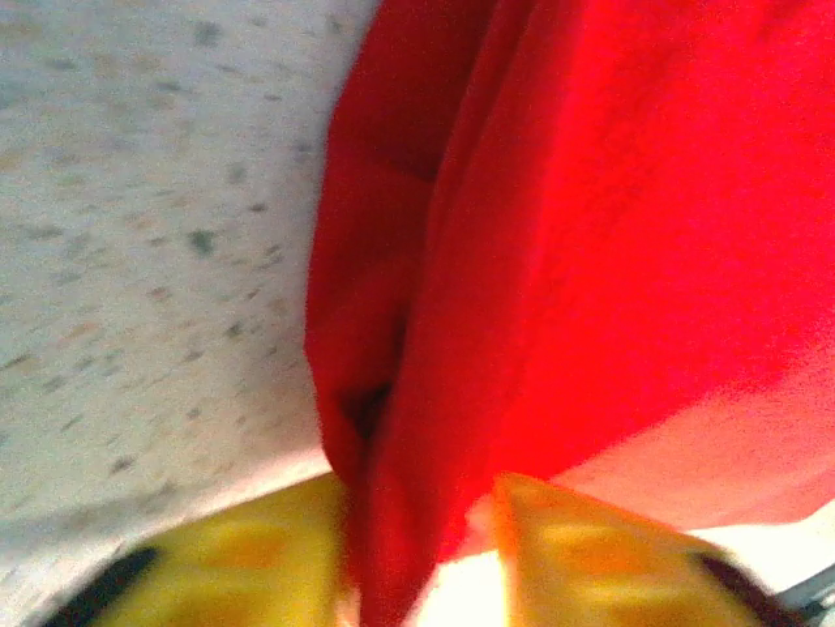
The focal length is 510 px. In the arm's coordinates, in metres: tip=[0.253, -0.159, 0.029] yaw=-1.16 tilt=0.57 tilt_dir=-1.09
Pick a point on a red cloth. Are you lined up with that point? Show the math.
Red cloth: at (576, 242)
Spot straight below the gripper: (372, 436)
Offset right in the image ≈ 0.035 m
Offset up in the image ≈ 0.041 m
Image right, in the arm's axes = (cos(yaw), sin(yaw)) = (cos(-1.16), sin(-1.16)) = (0.399, -0.917)
Image up, in the arm's axes = (-sin(yaw), cos(yaw)) = (0.917, 0.399)
Move = offset right × image right + offset up × image up = 0.035 × (0.399, -0.917) + 0.041 × (0.917, 0.399) = (0.052, -0.016) m
Goal = tip + move = (0.253, -0.159) + (0.052, -0.016) = (0.305, -0.175) m
Length of the move = √(0.052² + (-0.016)²) = 0.054 m
Lined up (within 0.02 m)? 0.054 ≥ 0.02, so no
